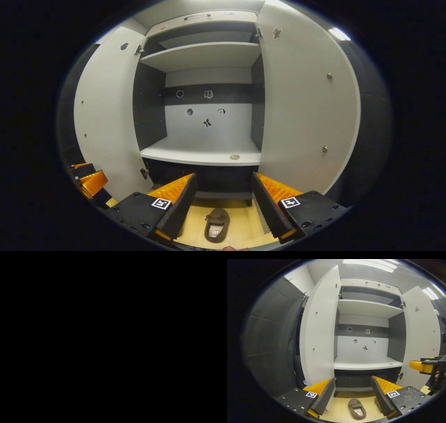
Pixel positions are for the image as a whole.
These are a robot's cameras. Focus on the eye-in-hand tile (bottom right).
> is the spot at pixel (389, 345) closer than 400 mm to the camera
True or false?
false
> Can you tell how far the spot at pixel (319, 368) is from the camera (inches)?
8.0
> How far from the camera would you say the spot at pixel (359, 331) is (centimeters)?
57.9
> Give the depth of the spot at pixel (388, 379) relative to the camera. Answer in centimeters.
39.3
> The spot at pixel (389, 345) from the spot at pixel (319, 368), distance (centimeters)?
60.2
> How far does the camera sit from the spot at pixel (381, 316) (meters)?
0.529
